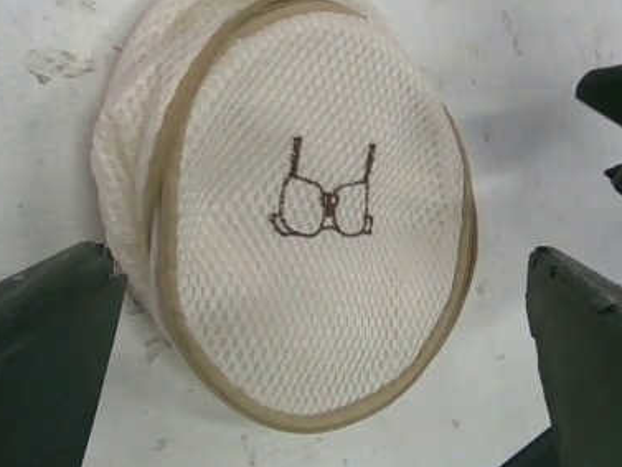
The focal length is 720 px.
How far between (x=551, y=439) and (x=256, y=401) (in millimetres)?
245

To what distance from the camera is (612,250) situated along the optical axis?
1.582ft

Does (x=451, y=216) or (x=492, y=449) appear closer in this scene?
(x=451, y=216)

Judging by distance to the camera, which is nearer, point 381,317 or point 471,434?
point 381,317

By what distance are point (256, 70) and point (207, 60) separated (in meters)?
0.024

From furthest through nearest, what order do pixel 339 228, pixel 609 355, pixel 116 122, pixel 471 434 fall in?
pixel 471 434
pixel 339 228
pixel 116 122
pixel 609 355

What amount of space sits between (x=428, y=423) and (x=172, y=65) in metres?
0.219

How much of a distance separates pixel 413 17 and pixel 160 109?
175mm

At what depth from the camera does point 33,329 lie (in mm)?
112

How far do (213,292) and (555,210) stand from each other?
268 millimetres

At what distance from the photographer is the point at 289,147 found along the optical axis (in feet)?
0.850

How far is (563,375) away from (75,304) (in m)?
0.086

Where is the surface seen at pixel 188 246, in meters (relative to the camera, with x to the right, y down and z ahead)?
(-0.038, 0.004, 0.226)

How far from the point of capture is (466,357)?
14.57 inches

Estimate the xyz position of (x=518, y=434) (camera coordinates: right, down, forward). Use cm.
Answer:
(11.7, 11.2, 40.3)

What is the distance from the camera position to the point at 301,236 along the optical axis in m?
0.266

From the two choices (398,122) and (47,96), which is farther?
(398,122)

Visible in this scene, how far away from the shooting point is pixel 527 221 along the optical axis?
40.9cm

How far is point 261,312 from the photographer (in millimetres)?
251

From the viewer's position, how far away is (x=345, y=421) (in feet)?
0.912

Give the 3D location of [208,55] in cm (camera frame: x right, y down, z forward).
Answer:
(-3.1, -5.5, 21.8)

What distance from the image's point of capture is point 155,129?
211 mm

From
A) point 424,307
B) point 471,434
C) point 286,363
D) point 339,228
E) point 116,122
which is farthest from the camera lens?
point 471,434
